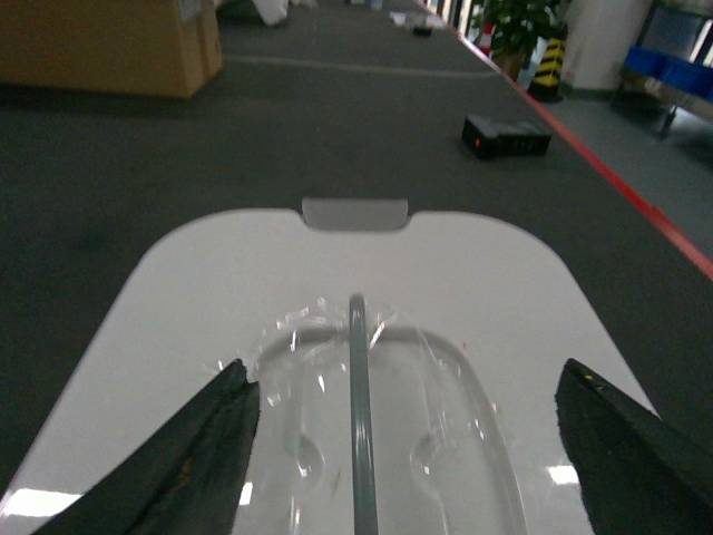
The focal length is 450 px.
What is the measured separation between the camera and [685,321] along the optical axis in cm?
47.4

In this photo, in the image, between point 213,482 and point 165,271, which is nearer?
point 213,482

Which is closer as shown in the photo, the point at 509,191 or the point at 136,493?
the point at 136,493

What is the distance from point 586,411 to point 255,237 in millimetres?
177

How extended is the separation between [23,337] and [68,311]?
4.0cm

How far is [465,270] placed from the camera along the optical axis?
0.22m

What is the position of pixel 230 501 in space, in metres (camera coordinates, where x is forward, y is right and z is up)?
(0.088, -0.026, -0.044)

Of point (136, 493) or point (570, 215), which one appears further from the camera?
point (570, 215)

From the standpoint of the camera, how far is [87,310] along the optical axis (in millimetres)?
421

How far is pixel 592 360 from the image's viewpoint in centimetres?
20.3

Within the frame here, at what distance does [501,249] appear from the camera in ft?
0.73

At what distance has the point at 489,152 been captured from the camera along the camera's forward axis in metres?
0.77

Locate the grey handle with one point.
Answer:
[357, 425]

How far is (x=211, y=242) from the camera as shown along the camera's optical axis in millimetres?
223

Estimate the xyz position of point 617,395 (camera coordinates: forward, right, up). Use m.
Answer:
(0.084, 0.048, -0.022)

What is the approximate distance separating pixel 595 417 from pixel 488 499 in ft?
0.25

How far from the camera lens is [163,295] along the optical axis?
19.5 centimetres

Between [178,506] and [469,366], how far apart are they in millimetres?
154
